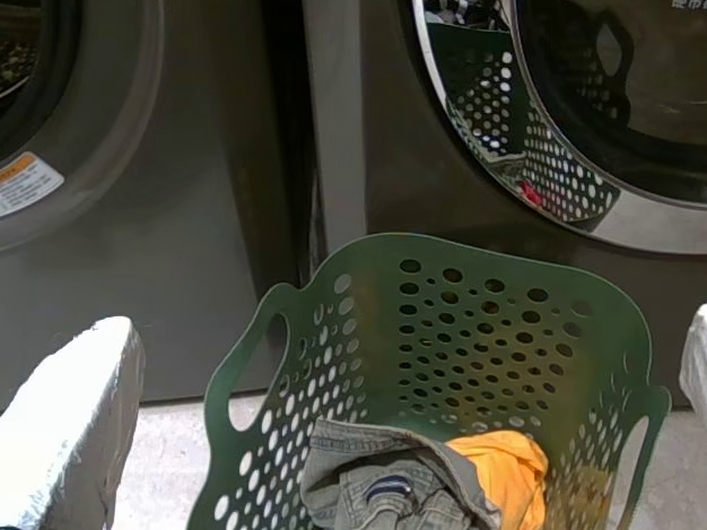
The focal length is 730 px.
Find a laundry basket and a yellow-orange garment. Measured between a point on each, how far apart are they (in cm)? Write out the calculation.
Laundry basket: pixel (455, 339), depth ≈ 75.1 cm
Yellow-orange garment: pixel (511, 461), depth ≈ 75.1 cm
Difference in the image plane ≈ 13.8 cm
Depth difference = 75.1 − 75.1 = 0.0 cm
Total distance = √(difference in the image plane² + depth difference²) = √(13.8² + 0.0²) = 13.8 cm
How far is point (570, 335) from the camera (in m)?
0.68
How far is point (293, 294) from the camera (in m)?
0.60
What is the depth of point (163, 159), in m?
0.62
